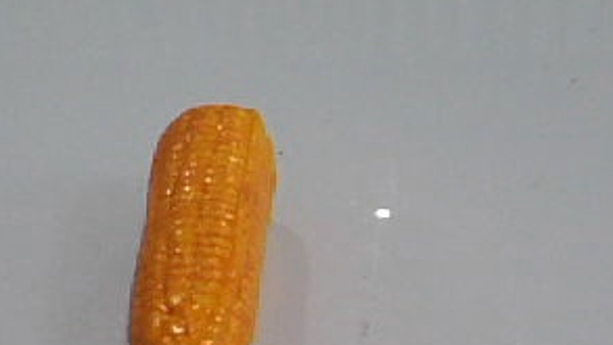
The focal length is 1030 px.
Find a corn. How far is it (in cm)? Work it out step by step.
Position in the image: (212, 178)
Edges: (142, 250), (260, 267)
Apparent size = √((260 - 142)² + (267 - 250)²) = 119 px
Actual size ≈ 3.7 cm
Distance from the camera = focal length · actual size / apparent size = 1030 · 3.7 / 119 = 32.0 cm
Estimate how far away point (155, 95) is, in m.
0.47
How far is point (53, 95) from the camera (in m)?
0.47
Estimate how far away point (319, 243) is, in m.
0.37
